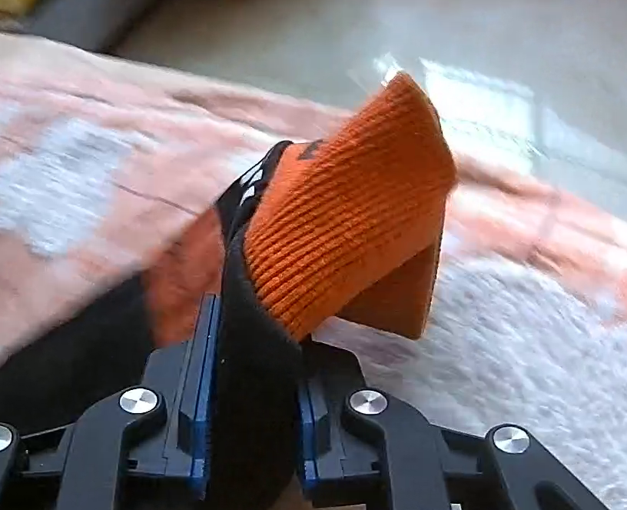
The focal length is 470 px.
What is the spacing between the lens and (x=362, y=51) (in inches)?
36.44

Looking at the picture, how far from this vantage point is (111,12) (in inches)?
47.40

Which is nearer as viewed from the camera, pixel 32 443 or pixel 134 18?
pixel 32 443

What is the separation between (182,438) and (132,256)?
0.417 feet

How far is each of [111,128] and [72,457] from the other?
223 millimetres

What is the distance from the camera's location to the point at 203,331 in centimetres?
9.9

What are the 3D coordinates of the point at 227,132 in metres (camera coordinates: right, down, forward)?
(-0.037, -0.053, 0.198)

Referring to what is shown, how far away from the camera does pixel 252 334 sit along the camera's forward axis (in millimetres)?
93

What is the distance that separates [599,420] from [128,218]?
0.19m

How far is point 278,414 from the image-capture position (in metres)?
0.10

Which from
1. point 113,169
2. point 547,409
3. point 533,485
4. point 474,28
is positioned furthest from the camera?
point 474,28

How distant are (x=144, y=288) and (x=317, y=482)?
0.396 ft

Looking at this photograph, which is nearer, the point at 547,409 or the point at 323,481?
the point at 323,481

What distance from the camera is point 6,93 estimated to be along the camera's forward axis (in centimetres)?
35.1

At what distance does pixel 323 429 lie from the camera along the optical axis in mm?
77

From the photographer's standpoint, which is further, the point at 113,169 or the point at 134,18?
the point at 134,18

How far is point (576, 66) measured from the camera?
2.354ft

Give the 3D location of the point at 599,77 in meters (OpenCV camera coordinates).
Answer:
(0.527, -0.292, 0.691)

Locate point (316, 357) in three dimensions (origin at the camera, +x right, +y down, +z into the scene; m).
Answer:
(0.001, 0.021, 0.096)

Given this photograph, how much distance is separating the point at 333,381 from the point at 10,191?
0.26m

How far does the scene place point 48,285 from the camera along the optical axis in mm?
198

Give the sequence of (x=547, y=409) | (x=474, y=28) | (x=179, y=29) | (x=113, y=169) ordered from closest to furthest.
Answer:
(x=547, y=409) → (x=113, y=169) → (x=474, y=28) → (x=179, y=29)

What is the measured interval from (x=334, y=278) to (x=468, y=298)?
0.06 meters
